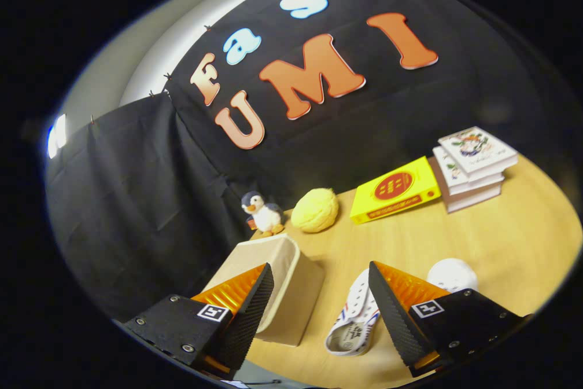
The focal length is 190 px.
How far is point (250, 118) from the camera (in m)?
0.82
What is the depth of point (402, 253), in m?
0.39
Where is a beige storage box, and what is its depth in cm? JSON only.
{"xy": [296, 272], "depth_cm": 31.6}
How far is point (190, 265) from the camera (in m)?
0.81
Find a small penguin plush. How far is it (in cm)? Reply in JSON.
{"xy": [265, 213], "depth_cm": 74.2}
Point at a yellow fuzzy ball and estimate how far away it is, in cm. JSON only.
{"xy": [316, 208], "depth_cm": 59.9}
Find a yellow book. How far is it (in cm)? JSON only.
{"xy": [406, 187], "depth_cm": 51.1}
